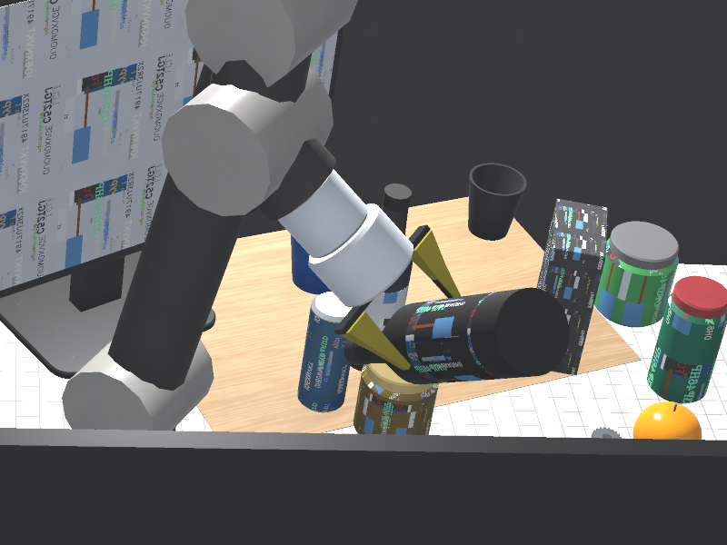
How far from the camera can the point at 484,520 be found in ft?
5.726

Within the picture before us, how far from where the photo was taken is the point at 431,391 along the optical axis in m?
2.314

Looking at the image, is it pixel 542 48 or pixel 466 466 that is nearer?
pixel 466 466

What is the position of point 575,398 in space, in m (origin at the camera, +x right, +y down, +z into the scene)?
(0.243, 0.144, 2.467)

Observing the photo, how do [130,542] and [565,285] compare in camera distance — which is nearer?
[130,542]

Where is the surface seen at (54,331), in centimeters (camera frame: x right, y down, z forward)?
(-34.8, 6.7, 241.8)

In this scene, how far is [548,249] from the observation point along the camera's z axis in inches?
97.16

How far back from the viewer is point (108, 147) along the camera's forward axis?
7.623 feet

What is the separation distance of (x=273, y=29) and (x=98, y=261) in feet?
2.210

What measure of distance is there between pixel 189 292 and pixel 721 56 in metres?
1.145

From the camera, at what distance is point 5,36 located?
214.5cm

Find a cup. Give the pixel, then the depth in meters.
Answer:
[493, 200], 2.654 meters

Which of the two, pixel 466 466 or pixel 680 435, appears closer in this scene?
pixel 466 466

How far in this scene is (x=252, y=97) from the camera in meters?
1.830

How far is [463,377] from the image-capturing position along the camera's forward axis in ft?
6.238

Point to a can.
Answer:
(323,357)

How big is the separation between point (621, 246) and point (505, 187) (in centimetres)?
22.3

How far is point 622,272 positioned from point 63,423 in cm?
69.1

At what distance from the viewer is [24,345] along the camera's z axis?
2.403m
